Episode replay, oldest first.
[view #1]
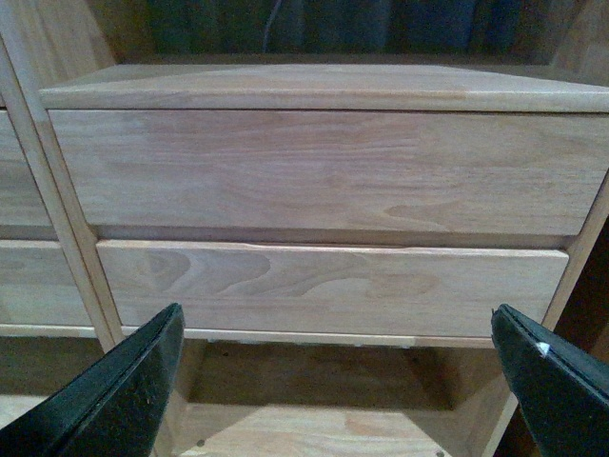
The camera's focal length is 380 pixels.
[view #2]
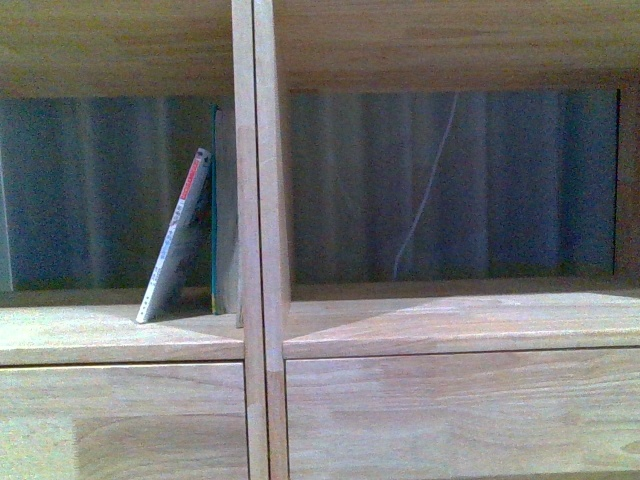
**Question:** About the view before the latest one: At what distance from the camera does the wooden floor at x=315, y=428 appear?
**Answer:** 762 mm

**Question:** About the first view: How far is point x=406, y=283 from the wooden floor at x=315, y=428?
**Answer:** 467 mm

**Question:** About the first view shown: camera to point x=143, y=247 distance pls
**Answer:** 446 mm

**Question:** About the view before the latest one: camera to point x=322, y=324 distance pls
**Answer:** 495 mm

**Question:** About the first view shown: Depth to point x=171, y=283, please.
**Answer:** 472 mm

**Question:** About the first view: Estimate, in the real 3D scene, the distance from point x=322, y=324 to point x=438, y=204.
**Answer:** 214 mm

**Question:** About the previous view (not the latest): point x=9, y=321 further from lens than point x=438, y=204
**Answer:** yes

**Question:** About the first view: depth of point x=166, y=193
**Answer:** 405 mm

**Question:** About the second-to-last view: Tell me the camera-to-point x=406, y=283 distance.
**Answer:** 453 mm

